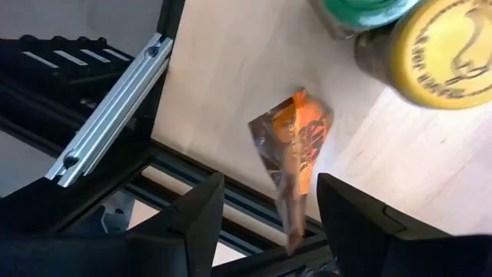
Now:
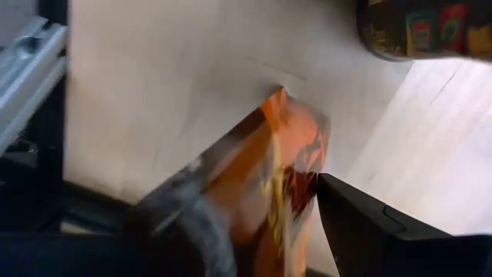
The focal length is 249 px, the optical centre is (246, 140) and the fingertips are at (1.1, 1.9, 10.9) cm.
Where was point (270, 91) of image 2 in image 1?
[297, 90]
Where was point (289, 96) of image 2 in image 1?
[308, 93]
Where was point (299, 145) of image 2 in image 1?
[310, 119]
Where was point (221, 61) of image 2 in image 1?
[267, 68]
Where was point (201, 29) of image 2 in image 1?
[257, 48]
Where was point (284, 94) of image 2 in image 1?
[304, 92]
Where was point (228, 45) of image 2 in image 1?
[273, 59]
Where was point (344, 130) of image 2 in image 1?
[344, 120]
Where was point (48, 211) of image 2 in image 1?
[142, 156]
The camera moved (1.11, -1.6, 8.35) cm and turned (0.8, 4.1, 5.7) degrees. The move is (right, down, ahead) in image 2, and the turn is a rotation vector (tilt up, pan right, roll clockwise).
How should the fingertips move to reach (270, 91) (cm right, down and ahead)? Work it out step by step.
Same point in image 1: (297, 90)
Lens distortion: small
With the camera's turn undone = (297, 90) rotated by (-0.8, -4.1, -5.7) degrees = (274, 90)
Shift in x = 274 - 270 = 4 px, too small to triangulate
Depth by eye: about 14.1 cm
Right of the camera = (x - centre x) * depth / focal length = (270 - 246) * 14.1 / 249 = 1.4 cm
Down from the camera = (y - centre y) * depth / focal length = (91 - 140) * 14.1 / 249 = -2.8 cm
Offset = (right, down, depth) - fingertips = (1.4, -2.8, 14.1) - (1.1, 1.9, 10.9) = (0.3, -4.7, 3.2) cm
Is that point where the fingertips would close? no
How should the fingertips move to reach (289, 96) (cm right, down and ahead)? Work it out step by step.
Same point in image 1: (308, 93)
Lens distortion: small
With the camera's turn undone = (308, 93) rotated by (-0.8, -4.1, -5.7) degrees = (285, 92)
Shift in x = 285 - 289 = -4 px, too small to triangulate
Depth by eye: about 14.0 cm
Right of the camera = (x - centre x) * depth / focal length = (289 - 246) * 14.0 / 249 = 2.4 cm
Down from the camera = (y - centre y) * depth / focal length = (96 - 140) * 14.0 / 249 = -2.5 cm
Offset = (right, down, depth) - fingertips = (2.4, -2.5, 14.0) - (1.1, 1.9, 10.9) = (1.3, -4.4, 3.1) cm
Is that point where the fingertips would close? no
